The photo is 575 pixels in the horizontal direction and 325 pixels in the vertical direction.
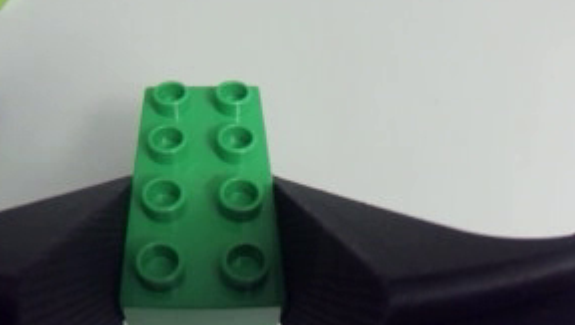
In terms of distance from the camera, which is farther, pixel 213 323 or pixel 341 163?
pixel 341 163

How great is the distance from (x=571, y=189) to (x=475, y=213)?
67 millimetres

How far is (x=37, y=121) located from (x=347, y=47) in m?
0.153

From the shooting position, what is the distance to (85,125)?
18.1cm

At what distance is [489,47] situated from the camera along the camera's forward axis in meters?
0.243

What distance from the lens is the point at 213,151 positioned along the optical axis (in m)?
0.112

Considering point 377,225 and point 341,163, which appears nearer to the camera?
point 377,225

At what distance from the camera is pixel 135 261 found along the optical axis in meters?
0.085

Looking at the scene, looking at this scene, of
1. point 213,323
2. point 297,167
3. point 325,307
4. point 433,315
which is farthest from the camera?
point 297,167

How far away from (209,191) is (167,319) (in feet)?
0.103

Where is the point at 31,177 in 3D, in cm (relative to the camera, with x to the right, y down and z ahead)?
(-10.3, 1.0, 16.6)

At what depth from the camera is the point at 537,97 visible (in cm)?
23.2

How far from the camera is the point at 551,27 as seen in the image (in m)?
0.264

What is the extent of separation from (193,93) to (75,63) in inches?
4.09

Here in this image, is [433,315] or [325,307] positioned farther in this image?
[325,307]

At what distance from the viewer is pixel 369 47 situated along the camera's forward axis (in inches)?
8.92

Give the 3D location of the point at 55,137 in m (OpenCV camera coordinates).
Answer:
(-0.097, -0.008, 0.176)

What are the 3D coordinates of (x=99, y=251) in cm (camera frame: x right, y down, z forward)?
(-3.1, 1.6, 7.2)

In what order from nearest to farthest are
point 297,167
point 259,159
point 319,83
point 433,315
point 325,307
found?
point 433,315
point 325,307
point 259,159
point 297,167
point 319,83

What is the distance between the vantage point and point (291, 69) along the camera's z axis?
0.696ft

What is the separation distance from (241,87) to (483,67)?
16.9cm

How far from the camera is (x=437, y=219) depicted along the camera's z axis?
190 millimetres

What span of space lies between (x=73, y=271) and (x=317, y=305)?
3.6cm
